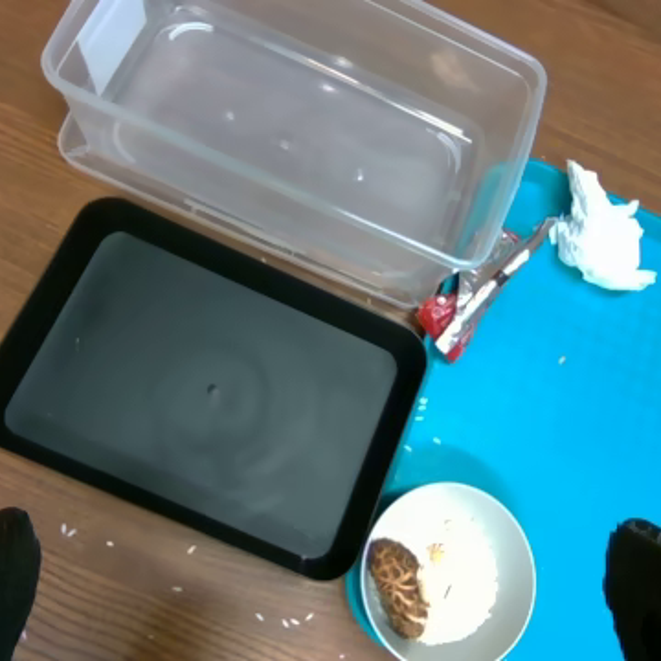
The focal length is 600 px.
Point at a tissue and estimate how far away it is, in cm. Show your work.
Pixel: (593, 235)
Edge pixels: (579, 269), (623, 204)
Apparent size = √((623 - 579)² + (269 - 204)²) = 78 px
True size ≈ 6.4 cm
Depth = focal length × true size / apparent size = 600 × 6.4 / 78 = 49.2 cm
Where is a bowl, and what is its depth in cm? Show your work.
Pixel: (447, 502)
Edge pixels: (360, 571), (533, 571)
Apparent size = 533 - 360 = 173 px
True size ≈ 12.2 cm
Depth = focal length × true size / apparent size = 600 × 12.2 / 173 = 42.3 cm
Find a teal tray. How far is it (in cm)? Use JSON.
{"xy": [593, 414], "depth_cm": 48.6}
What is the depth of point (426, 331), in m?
0.473
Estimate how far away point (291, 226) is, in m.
0.425
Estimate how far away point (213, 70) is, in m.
0.493
